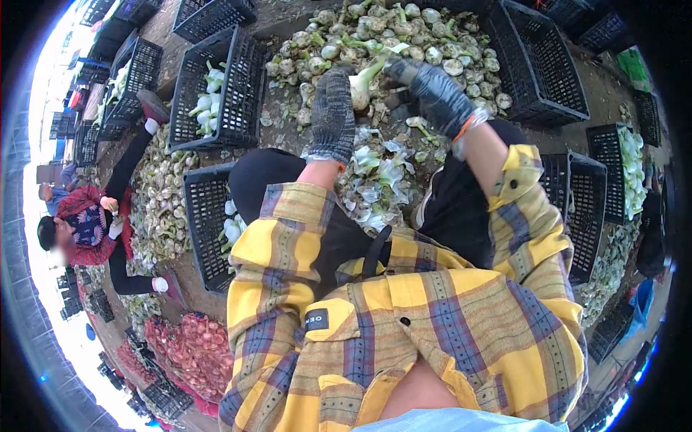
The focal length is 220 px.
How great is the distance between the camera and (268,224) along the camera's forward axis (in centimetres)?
26.1

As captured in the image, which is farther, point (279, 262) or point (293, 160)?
point (293, 160)

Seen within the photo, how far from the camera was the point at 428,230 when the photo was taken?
0.402m

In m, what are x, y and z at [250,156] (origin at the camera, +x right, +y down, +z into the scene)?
(-0.141, -0.089, 0.314)

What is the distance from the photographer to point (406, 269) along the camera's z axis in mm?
350

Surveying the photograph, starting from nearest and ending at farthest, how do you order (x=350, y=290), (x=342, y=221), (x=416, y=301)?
(x=416, y=301) → (x=350, y=290) → (x=342, y=221)

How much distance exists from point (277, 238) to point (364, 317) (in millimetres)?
141

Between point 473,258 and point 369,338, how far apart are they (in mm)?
254

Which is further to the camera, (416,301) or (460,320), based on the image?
(416,301)

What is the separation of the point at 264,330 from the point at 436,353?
0.590ft

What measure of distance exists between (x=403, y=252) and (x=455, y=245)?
105mm

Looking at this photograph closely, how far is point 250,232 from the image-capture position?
0.264 metres

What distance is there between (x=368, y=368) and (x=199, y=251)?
71.2 centimetres

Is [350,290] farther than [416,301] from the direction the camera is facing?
Yes

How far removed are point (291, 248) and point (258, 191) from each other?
118 millimetres

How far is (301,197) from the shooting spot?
10.61 inches

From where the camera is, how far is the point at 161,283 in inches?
35.16

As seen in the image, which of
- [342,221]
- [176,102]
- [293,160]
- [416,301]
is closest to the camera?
[416,301]

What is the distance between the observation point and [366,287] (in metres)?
0.276

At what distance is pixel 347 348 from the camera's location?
200 mm

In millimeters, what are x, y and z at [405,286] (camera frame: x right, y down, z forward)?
(80, 92, 264)

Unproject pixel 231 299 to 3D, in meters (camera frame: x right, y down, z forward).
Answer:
(-0.141, 0.110, 0.243)

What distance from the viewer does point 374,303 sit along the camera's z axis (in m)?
0.247
